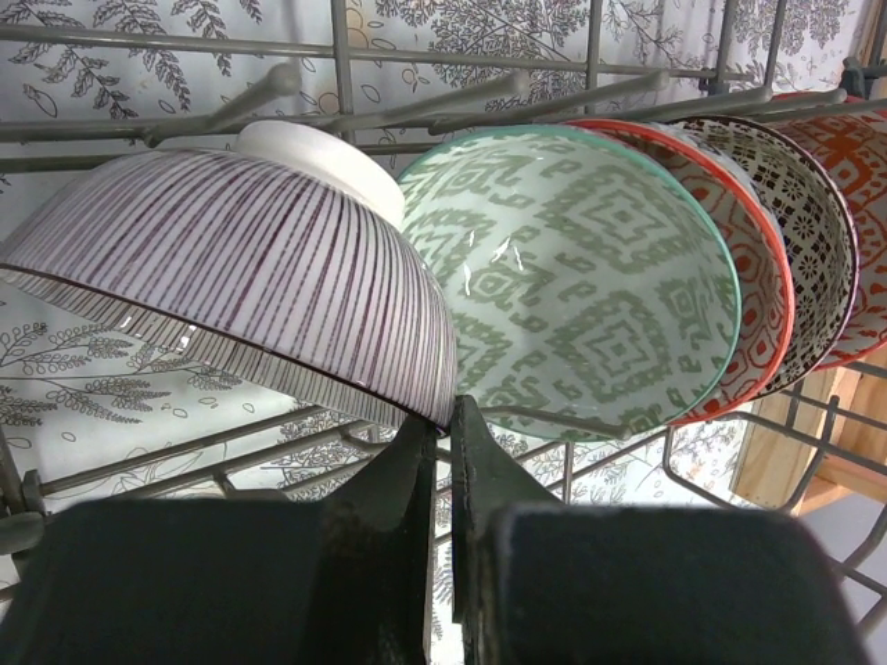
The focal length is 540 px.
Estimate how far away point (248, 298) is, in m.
0.092
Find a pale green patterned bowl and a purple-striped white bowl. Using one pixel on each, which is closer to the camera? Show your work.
Pale green patterned bowl: at (582, 277), depth ≈ 20.8 cm
Purple-striped white bowl: at (237, 265), depth ≈ 9.4 cm
Comparison: 9.4 < 20.8
Closer: purple-striped white bowl
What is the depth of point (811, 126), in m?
0.232
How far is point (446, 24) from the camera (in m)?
0.217
